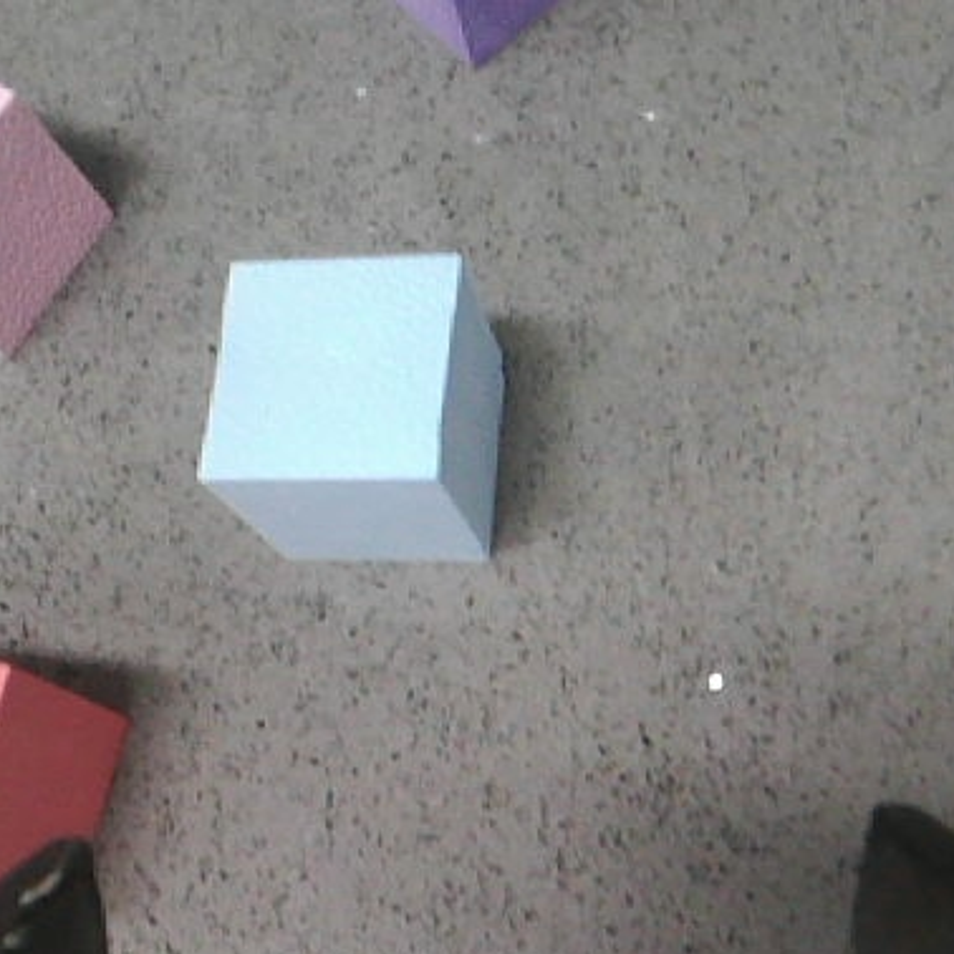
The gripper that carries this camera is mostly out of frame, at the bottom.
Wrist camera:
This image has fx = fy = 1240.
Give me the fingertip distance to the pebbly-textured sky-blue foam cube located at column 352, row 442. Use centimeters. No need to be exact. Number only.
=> 18
